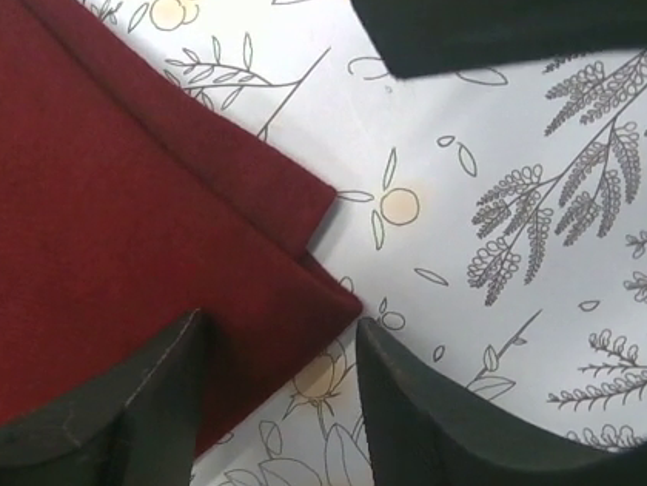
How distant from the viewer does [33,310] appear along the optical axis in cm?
14.8

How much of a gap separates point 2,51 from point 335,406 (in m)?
0.122

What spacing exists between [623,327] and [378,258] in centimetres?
5.8

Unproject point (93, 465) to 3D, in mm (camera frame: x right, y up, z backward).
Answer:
(-26, -25, -66)

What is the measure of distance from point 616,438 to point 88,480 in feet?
0.411

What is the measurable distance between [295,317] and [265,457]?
0.045 metres

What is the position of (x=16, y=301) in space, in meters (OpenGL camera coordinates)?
(-0.078, -0.015, -0.148)

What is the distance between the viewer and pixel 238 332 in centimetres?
14.6

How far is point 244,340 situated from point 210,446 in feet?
0.106

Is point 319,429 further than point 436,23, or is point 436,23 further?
point 319,429

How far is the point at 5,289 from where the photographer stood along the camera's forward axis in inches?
5.84

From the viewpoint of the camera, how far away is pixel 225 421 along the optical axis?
15.3 cm

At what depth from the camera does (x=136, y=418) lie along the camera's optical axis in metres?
0.085

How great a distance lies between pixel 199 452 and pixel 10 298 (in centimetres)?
6.3

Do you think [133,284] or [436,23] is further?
[133,284]

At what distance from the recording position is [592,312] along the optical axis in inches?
5.59

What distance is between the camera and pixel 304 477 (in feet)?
0.529

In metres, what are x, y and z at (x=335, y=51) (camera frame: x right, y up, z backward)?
(0.003, 0.046, -0.146)

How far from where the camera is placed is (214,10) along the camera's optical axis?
0.150 metres

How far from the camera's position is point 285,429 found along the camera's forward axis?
0.527 feet
